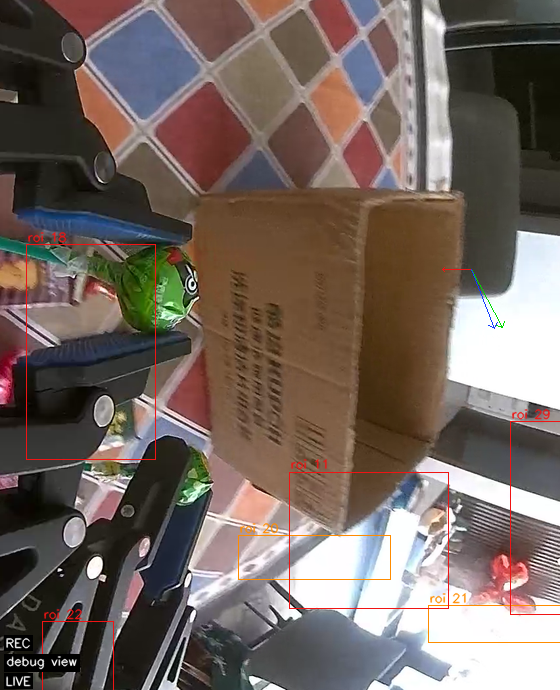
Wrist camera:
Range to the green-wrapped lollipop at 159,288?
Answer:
about 10.2 centimeters
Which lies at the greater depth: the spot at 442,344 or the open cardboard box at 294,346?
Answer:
the spot at 442,344
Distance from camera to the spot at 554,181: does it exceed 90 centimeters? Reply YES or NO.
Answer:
YES
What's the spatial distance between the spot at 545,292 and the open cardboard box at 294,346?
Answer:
about 125.4 centimeters
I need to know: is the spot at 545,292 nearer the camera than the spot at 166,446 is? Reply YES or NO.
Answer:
NO
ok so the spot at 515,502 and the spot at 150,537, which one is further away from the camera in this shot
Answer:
the spot at 515,502
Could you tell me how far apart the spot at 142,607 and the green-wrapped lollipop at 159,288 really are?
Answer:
about 13.8 centimeters
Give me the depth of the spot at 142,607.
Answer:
about 14.0 centimeters
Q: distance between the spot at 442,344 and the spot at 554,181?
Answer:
about 134.4 centimeters
